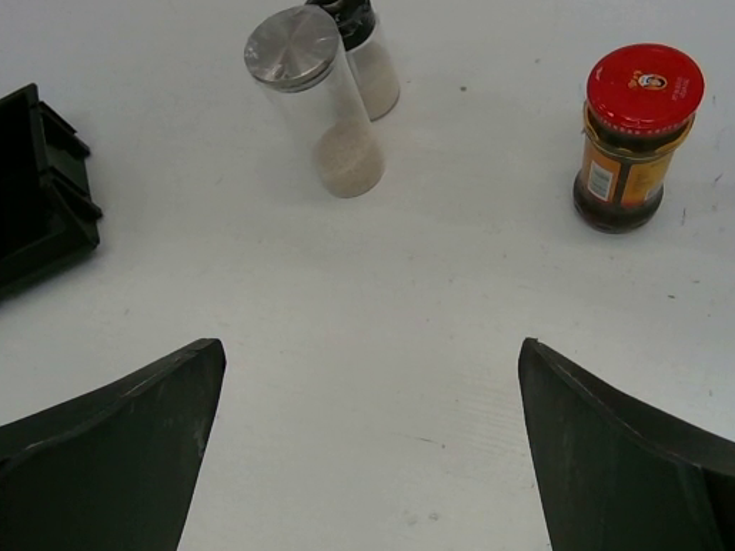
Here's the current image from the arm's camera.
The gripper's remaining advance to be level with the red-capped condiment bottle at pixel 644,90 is 8.7 inches.
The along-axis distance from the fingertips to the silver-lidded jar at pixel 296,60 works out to 10.9 inches.
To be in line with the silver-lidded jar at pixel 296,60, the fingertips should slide 2.4 inches to the left.
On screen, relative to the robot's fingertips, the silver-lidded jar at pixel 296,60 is higher.
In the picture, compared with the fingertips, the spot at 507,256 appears higher.
